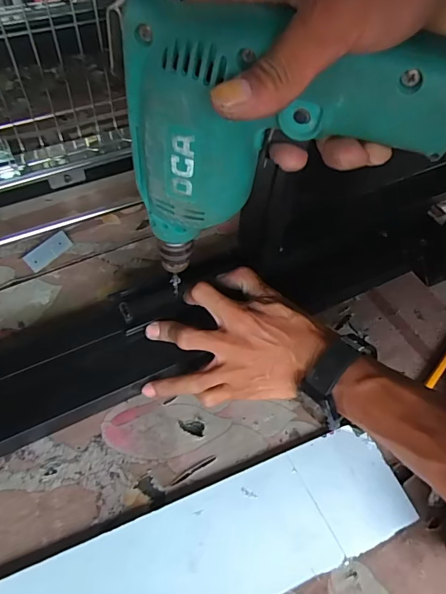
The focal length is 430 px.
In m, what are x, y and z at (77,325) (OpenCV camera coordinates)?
(-0.131, 0.026, 0.381)

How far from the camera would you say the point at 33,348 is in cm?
36.1

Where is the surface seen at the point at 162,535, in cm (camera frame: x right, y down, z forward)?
(-4.2, 16.6, 29.6)

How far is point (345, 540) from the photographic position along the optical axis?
30.3 cm

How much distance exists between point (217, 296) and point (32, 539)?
0.217m

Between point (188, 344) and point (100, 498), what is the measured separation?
5.08 inches

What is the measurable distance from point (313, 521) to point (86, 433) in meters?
0.184

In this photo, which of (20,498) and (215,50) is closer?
(215,50)

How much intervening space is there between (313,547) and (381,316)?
8.49 inches

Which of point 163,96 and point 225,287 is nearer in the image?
point 163,96

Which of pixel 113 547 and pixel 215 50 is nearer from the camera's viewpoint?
pixel 215 50

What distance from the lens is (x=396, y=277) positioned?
44.6cm

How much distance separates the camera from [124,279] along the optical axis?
1.402 ft

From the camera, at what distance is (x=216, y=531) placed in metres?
0.299

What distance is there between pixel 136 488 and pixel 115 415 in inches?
2.35

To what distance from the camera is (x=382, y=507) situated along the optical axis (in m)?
0.319

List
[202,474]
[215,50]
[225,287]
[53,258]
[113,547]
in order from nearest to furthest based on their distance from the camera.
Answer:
1. [215,50]
2. [113,547]
3. [202,474]
4. [225,287]
5. [53,258]

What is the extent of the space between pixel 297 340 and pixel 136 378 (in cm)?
13.2

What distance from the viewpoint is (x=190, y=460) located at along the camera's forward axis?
33.1cm

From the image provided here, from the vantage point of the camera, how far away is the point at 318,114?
0.622ft

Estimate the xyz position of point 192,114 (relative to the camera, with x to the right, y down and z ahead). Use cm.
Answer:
(-1.4, -8.5, 19.7)

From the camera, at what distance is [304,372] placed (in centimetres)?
33.9

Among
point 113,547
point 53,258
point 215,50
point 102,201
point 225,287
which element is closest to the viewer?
point 215,50
